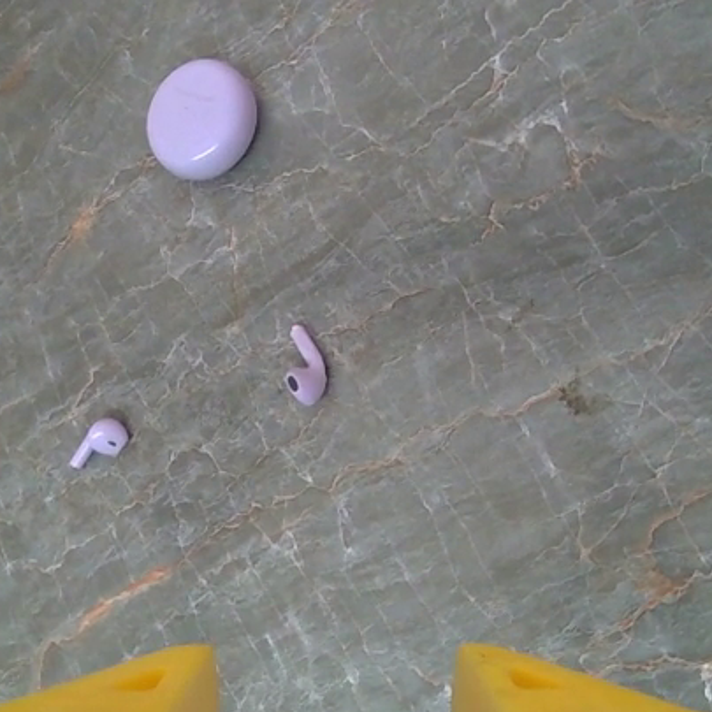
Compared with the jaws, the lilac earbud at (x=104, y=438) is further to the left in the image.
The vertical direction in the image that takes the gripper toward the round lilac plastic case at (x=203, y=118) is up.
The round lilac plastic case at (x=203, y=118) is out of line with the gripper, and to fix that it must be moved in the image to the right.
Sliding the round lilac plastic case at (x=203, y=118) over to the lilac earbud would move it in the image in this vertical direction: down.
